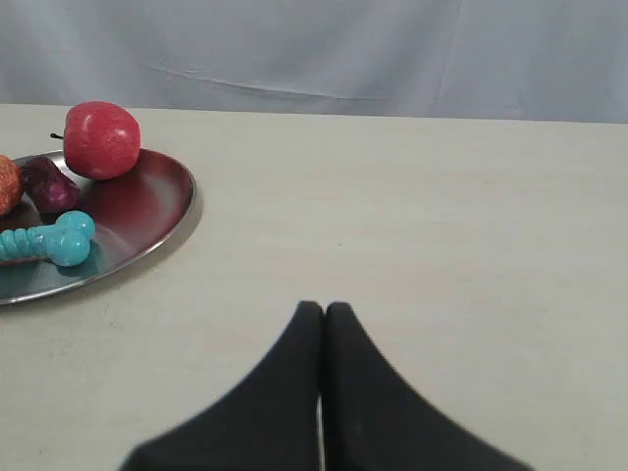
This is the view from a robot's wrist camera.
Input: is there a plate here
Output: Yes.
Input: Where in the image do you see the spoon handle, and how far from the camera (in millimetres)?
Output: Not in this picture.
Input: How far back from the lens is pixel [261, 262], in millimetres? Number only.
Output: 420
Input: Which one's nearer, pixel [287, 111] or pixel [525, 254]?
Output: pixel [525, 254]
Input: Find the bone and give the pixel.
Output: [61, 239]
